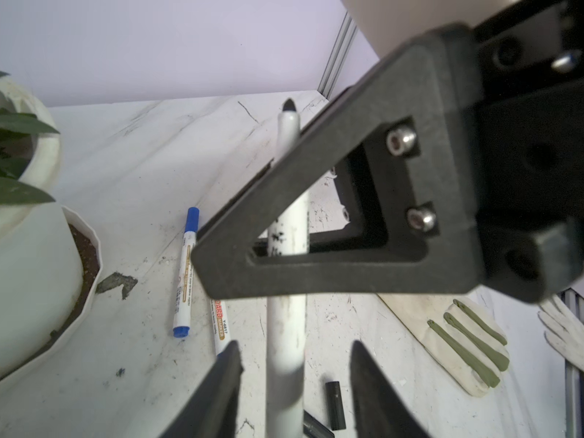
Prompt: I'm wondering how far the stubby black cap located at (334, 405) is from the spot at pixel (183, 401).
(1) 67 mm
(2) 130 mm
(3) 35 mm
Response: (2) 130 mm

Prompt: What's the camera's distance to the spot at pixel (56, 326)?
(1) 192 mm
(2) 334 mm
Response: (1) 192 mm

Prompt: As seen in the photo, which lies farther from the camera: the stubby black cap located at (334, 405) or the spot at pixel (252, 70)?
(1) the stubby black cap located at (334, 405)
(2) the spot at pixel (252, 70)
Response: (2) the spot at pixel (252, 70)

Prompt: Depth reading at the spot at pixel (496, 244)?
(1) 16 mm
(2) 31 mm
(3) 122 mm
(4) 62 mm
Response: (4) 62 mm

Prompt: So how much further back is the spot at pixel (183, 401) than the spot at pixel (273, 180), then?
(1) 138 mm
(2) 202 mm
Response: (1) 138 mm

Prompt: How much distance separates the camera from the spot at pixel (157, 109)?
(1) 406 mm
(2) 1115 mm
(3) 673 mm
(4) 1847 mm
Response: (1) 406 mm

